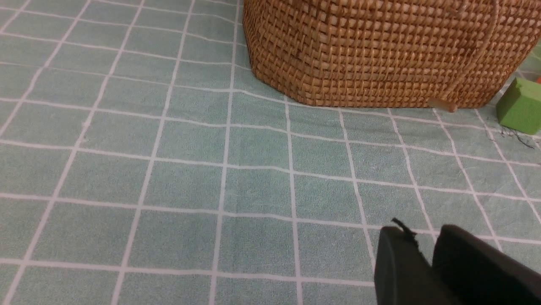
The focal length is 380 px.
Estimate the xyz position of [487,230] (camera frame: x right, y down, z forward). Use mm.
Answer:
(152, 52, 273)

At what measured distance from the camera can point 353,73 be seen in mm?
314

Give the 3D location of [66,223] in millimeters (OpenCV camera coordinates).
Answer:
(-113, 36, 210)

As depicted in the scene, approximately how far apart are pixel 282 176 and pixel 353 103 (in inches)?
4.45

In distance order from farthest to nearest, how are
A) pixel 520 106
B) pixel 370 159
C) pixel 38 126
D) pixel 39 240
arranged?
pixel 520 106 → pixel 370 159 → pixel 38 126 → pixel 39 240

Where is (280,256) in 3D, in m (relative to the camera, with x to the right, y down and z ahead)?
(0.004, 0.058, 0.224)

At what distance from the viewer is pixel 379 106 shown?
34.7cm

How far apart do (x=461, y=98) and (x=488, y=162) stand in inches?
2.73

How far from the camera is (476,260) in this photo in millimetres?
95

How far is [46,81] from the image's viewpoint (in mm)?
286

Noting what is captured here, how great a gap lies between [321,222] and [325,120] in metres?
0.107

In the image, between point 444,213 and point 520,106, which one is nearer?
point 444,213

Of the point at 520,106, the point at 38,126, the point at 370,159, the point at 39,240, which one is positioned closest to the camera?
the point at 39,240

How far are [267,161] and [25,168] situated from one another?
15.1 centimetres

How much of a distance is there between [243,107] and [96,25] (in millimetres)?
164

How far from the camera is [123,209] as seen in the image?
224mm

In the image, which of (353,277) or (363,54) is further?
(363,54)

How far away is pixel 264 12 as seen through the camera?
0.310 m

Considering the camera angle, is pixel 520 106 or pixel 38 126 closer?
pixel 38 126

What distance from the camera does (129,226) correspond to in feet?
0.713

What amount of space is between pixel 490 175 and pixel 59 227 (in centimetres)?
31.6

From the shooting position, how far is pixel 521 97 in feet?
1.138

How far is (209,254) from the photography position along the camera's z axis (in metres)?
0.215
